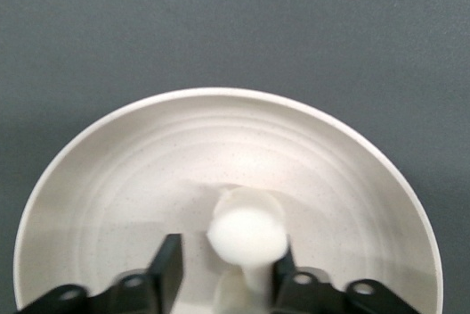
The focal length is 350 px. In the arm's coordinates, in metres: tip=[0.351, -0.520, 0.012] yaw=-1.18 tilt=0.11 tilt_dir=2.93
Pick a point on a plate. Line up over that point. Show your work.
Plate: pixel (122, 177)
Where the gripper would land: (227, 267)
Offset right in the picture ≈ -0.051 m
Offset up in the picture ≈ 0.042 m
Picture right, in the arm's axes = (cos(yaw), sin(yaw)) = (cos(-1.18), sin(-1.18)) = (0.381, -0.925)
Picture up, in the arm's axes = (-sin(yaw), cos(yaw)) = (0.925, 0.381)
Move = offset right × picture right + offset up × picture up = -0.051 × (0.381, -0.925) + 0.042 × (0.925, 0.381) = (0.019, 0.063) m
Target = tip + move = (0.351, -0.520) + (0.019, 0.063) = (0.370, -0.457) m
Distance to move = √(0.019² + 0.063²) = 0.066 m
Already lined up (within 0.02 m)? 0.066 ≥ 0.02, so no
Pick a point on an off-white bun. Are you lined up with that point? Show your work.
Off-white bun: pixel (247, 229)
Where the gripper would land: (227, 267)
Offset right in the picture ≈ 0.011 m
Offset up in the picture ≈ 0.031 m
Picture right, in the arm's axes = (cos(yaw), sin(yaw)) = (cos(-1.18), sin(-1.18)) = (0.381, -0.925)
Picture up, in the arm's axes = (-sin(yaw), cos(yaw)) = (0.925, 0.381)
Move = offset right × picture right + offset up × picture up = 0.011 × (0.381, -0.925) + 0.031 × (0.925, 0.381) = (0.033, 0.002) m
Target = tip + move = (0.351, -0.520) + (0.033, 0.002) = (0.384, -0.518) m
Distance to move = √(0.033² + 0.002²) = 0.033 m
Lined up (within 0.02 m)? 0.033 ≥ 0.02, so no
